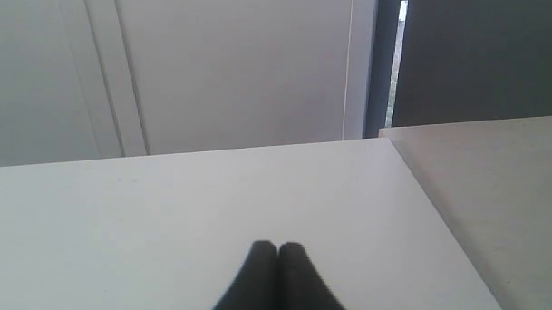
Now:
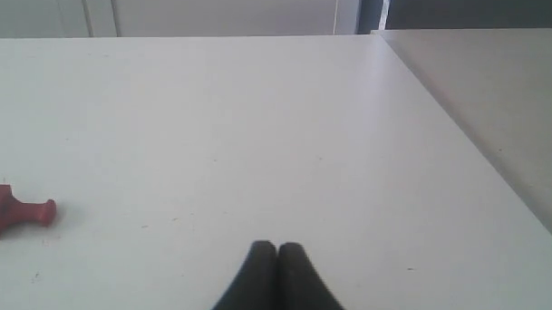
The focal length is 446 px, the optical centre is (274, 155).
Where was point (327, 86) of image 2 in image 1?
[339, 207]
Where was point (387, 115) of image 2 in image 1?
[398, 242]
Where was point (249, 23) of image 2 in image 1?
[262, 115]
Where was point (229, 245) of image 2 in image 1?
out of view
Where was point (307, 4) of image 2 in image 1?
[316, 95]
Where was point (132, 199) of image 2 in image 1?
out of view
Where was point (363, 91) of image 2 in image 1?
[374, 211]
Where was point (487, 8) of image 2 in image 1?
[488, 91]
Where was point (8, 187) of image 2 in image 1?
out of view
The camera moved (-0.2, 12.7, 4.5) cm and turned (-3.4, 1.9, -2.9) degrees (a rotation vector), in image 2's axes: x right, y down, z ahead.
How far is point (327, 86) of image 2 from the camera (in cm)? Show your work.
Match in image 1: (339, 207)
Lens distortion: small
Corrected for the turn = (339, 207) rotated by (3.4, -1.9, 2.9) degrees = (322, 183)
Parallax in y = 183 - 86 = 97 px
Pixels from centre = 183 - 155 = 28 px
Depth = (focal length × move down - pixels from centre × move ahead) / parallax = (446 × 12.7 - 28 × 4.5) / 97 = (5664.2 - 126) / 97 = 5538.2 / 97 = 57.1 cm
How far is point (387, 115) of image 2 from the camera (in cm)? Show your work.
Match in image 1: (398, 242)
Lens distortion: small
Corrected for the turn = (398, 242) rotated by (3.4, -1.9, 2.9) degrees = (377, 220)
Parallax in y = 220 - 115 = 105 px
Pixels from centre = 220 - 155 = 65 px
Depth = (focal length × move down - pixels from centre × move ahead) / parallax = (446 × 12.7 - 65 × 4.5) / 105 = (5664.2 - 292.5) / 105 = 5371.7 / 105 = 51.2 cm
